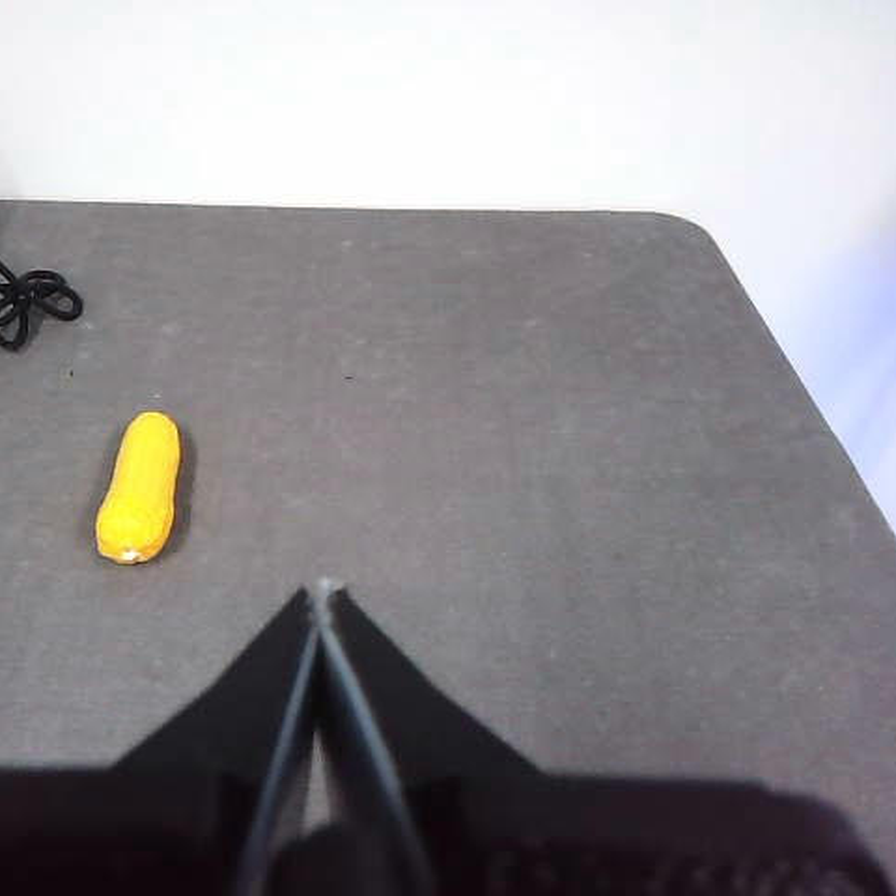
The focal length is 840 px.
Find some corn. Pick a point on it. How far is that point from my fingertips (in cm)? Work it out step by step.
Where the fingertips would meet: pixel (325, 607), depth ~ 13.4 cm
Corn: pixel (140, 488), depth ~ 53.4 cm
Ahead = object depth - fingertip depth = 53.4 - 13.4 = 40.0 cm
Right of the fingertips ~ -11.8 cm
Down from the fingertips ~ 0.2 cm
Straight-line distance = sqrt(ahead**2 + right**2 + down**2) = sqrt(40.0**2 + (-11.8)**2 + 0.2**2) = 41.7 cm
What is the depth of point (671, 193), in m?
0.87
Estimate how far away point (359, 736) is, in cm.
9.3
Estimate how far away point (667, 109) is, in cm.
81.2
